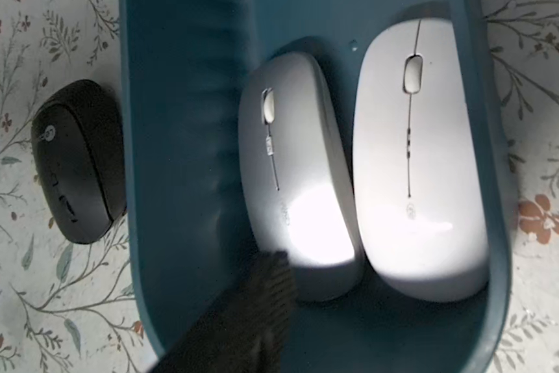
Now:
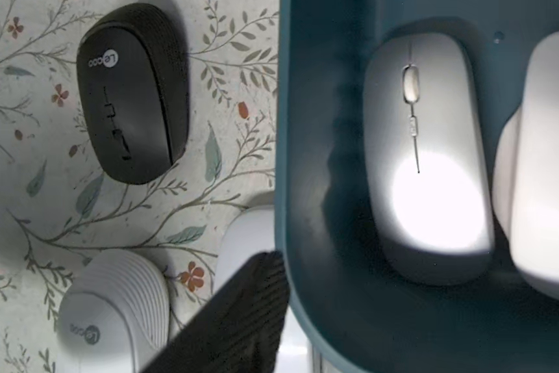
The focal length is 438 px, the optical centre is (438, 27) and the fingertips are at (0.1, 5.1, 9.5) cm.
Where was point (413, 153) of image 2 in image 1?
[272, 171]
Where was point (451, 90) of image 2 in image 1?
[304, 104]
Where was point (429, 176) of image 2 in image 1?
[288, 191]
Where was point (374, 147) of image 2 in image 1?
[246, 172]
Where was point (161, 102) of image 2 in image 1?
[93, 165]
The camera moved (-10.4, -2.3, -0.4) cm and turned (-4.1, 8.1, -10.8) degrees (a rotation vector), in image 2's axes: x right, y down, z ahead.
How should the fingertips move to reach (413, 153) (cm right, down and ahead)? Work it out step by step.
In image 1: (272, 171)
Lens distortion: small
With the camera's turn undone = (272, 171) rotated by (4.1, -8.1, 10.8) degrees = (178, 105)
Shift in x = 178 − 413 = -235 px
Pixels from centre = 178 − 438 = -260 px
Depth = (focal length × move right − pixels from centre × move ahead) / shift = (438 × (-10.4) − (-260) × (-0.4)) / (-235) = (-4555.2 − 104) / (-235) = -4659.2 / (-235) = 19.8 cm
Right of the camera ≈ -1.1 cm
Down from the camera ≈ 5.3 cm
From the fingertips = (right, down, depth) − fingertips = (-1.1, 5.3, 19.8) − (0.1, 5.1, 9.5) = (-1.2, 0.2, 10.3) cm
Is that point where the fingertips would close? no
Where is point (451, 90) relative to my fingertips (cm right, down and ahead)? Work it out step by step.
In image 1: (304, 104)
Lens distortion: small
With the camera's turn undone = (304, 104) rotated by (4.1, -8.1, 10.8) degrees = (225, 42)
Shift in x = 225 − 451 = -226 px
Pixels from centre = 225 − 438 = -213 px
Depth = (focal length × move right − pixels from centre × move ahead) / shift = (438 × (-10.4) − (-213) × (-0.4)) / (-226) = (-4555.2 − 85.2) / (-226) = -4640.4 / (-226) = 20.5 cm
Right of the camera ≈ 0.6 cm
Down from the camera ≈ 2.8 cm
From the fingertips = (right, down, depth) − fingertips = (0.6, 2.8, 20.5) − (0.1, 5.1, 9.5) = (0.5, -2.3, 11.0) cm
Is that point where the fingertips would close? no
